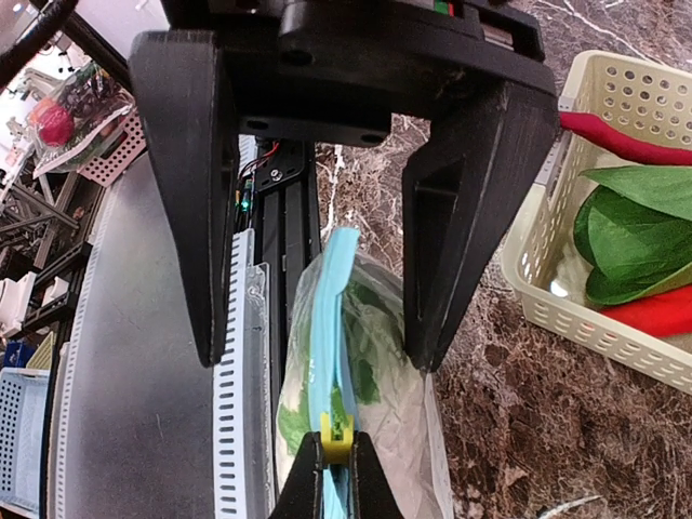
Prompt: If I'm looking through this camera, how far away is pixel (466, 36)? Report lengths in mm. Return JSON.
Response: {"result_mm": 71}

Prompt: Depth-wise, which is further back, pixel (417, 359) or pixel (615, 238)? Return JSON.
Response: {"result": "pixel (615, 238)"}

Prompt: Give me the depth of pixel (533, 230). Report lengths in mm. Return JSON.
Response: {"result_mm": 186}

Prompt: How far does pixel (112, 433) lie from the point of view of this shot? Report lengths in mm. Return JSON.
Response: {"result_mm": 374}

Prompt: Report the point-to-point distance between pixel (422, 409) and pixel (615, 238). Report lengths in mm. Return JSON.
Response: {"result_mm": 168}

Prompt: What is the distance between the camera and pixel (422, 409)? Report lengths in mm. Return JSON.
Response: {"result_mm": 105}

